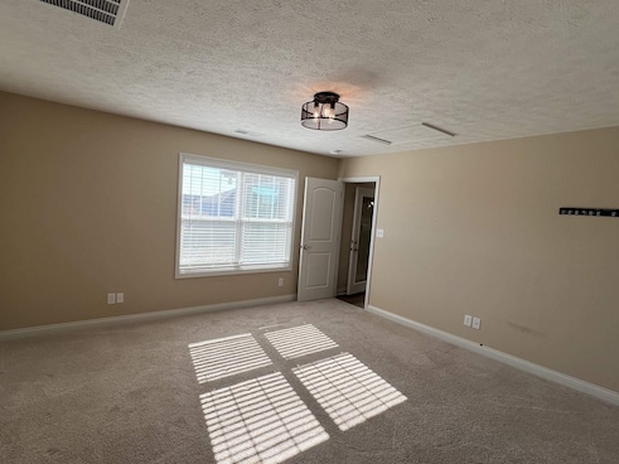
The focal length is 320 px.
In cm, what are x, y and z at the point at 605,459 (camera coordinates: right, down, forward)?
(195, 152, 231)

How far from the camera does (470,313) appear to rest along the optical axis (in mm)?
4011

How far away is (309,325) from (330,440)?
6.98 feet

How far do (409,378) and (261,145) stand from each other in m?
3.46

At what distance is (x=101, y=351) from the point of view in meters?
2.98

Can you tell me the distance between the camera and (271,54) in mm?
1967

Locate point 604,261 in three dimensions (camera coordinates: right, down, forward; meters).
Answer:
(2.61, 0.27, 3.16)

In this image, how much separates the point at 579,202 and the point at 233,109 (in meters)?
3.38

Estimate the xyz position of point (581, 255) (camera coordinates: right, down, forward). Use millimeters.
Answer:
(2519, 227, 3284)

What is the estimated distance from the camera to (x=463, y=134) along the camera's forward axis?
12.1ft

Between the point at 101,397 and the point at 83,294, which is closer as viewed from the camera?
the point at 101,397

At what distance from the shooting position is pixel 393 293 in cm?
482

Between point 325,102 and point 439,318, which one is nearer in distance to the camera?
point 325,102

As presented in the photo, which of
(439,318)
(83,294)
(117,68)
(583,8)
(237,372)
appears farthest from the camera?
(439,318)

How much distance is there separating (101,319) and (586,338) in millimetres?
4994

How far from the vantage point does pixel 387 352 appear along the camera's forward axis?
3666 mm

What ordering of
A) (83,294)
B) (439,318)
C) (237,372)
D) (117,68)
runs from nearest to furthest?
(117,68)
(237,372)
(83,294)
(439,318)

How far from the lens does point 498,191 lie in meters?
3.85

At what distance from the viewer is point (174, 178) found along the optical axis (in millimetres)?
3912

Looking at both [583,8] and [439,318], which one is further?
[439,318]

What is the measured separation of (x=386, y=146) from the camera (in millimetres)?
4518

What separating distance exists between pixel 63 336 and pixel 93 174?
1775mm

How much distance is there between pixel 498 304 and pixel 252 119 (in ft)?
11.1
